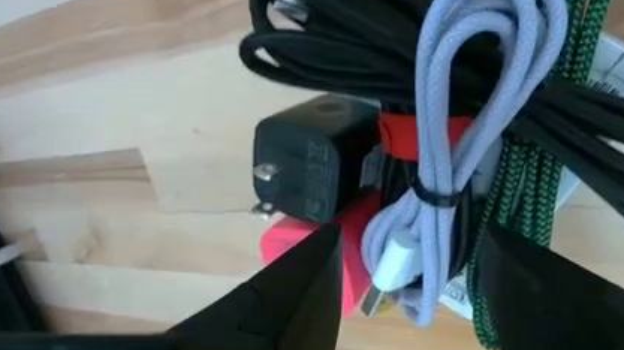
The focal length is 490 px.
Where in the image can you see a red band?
(400,135)

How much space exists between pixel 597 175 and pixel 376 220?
6.1 centimetres

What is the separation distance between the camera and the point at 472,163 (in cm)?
11.3

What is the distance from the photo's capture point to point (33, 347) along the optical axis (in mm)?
39

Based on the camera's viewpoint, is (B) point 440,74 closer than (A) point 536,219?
Yes

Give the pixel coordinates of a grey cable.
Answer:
[488, 124]

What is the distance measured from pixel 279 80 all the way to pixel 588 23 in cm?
8.6

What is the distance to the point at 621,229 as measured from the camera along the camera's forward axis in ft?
0.569

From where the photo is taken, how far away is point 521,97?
0.104m

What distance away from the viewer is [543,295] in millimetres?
72

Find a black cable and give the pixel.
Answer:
(608, 144)

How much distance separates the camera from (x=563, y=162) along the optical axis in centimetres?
12.0

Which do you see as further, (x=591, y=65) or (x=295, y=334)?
(x=591, y=65)

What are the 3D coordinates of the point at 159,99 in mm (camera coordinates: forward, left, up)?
(281, 84, 42)

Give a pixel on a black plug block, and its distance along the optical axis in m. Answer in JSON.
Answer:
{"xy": [309, 165], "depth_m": 0.149}

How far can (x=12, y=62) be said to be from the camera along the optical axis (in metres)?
0.341

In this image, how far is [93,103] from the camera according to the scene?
1.030 ft

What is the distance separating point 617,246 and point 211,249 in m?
0.223

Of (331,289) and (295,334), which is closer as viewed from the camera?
(295,334)

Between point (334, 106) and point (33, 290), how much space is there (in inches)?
15.89

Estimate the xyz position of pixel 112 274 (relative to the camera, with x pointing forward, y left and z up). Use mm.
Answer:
(379, 145, -73)
